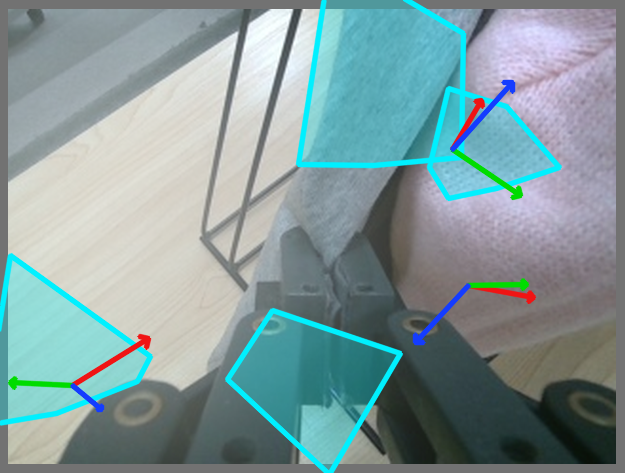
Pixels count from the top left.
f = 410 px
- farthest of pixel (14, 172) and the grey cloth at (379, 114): Pixel (14, 172)
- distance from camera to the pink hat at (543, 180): 3 inches
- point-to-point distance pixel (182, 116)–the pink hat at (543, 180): 11 inches
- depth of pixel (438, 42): 3 inches
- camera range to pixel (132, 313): 9 inches
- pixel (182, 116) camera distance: 12 inches
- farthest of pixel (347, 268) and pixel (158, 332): Pixel (158, 332)
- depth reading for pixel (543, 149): 3 inches
